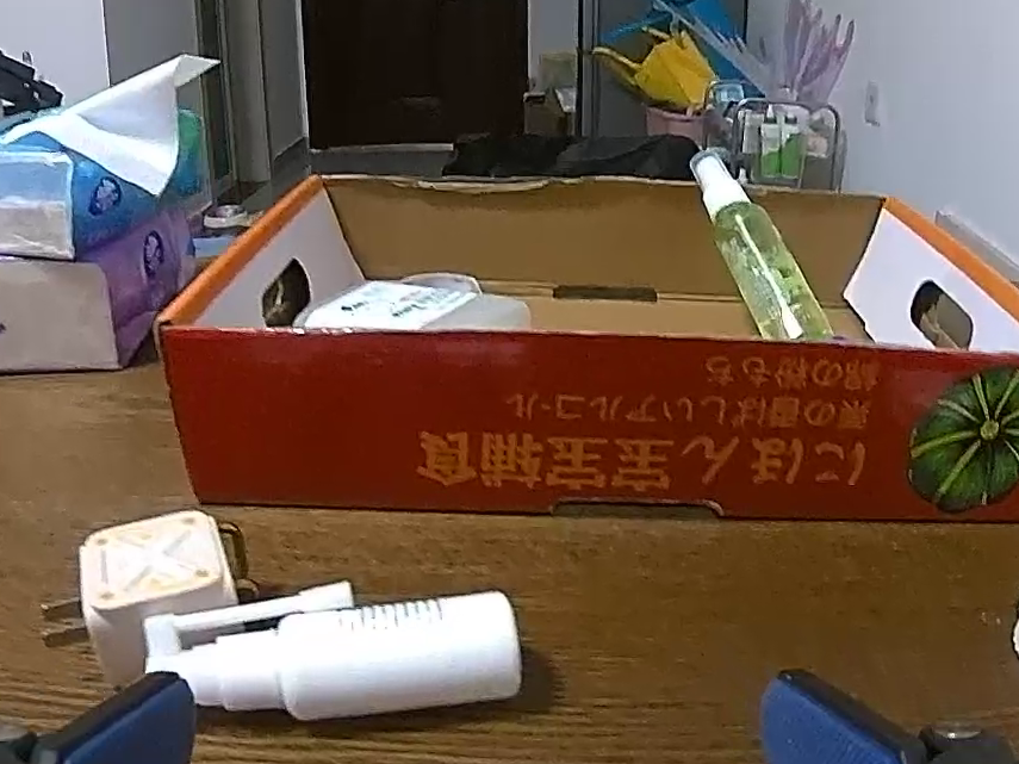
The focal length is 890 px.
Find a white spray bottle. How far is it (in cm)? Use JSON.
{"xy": [365, 653], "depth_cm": 21.3}
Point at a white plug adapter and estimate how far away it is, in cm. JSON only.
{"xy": [153, 595], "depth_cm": 22.6}
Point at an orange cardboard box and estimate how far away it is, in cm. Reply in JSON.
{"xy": [604, 427], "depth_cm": 28.8}
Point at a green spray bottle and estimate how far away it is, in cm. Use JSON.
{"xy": [759, 249], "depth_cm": 41.5}
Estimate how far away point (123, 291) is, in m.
0.423
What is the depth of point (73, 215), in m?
0.379
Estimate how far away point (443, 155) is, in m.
4.353
